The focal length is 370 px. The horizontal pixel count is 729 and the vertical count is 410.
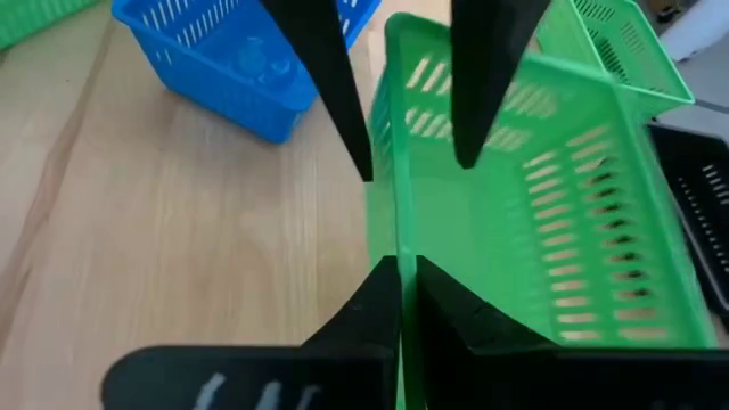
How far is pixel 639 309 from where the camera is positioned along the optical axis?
0.140 metres

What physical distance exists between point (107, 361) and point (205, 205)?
8.9 centimetres

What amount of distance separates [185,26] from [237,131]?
7.6 centimetres

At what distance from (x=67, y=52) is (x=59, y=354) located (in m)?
0.182

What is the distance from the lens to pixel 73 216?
0.188 m

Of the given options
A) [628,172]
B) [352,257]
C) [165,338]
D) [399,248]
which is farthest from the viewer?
[352,257]

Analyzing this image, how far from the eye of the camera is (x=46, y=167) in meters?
0.195

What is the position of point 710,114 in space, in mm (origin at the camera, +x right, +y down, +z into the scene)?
(2213, -606, 2361)

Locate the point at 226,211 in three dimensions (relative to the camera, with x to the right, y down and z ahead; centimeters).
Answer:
(-8.2, 0.2, 21.6)

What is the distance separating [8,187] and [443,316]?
0.229 m

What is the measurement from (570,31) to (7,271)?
1.522 ft

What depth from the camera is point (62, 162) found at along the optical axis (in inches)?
7.81

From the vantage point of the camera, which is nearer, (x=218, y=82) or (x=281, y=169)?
(x=218, y=82)

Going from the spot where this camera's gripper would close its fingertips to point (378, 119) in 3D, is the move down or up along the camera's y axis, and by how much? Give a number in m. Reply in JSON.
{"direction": "up", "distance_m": 0.052}

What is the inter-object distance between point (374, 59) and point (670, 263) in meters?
0.259

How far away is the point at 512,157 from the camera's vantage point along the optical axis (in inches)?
7.63

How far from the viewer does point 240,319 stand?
193 mm

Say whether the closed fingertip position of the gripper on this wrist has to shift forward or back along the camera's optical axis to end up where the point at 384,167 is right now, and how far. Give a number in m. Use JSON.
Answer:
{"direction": "forward", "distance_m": 0.019}

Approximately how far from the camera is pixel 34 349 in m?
0.161

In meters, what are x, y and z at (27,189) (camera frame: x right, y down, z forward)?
(-0.173, -0.010, 0.187)

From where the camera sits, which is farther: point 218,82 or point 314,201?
point 314,201

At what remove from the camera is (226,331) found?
18.8 cm

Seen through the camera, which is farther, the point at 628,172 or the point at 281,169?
the point at 281,169

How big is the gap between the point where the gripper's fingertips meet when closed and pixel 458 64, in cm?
6.9

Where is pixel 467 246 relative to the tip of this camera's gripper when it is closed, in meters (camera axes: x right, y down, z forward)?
(0.036, -0.001, 0.062)

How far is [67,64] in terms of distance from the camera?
0.225m

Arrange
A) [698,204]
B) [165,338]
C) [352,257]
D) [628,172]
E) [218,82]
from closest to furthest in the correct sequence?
1. [628,172]
2. [165,338]
3. [218,82]
4. [352,257]
5. [698,204]
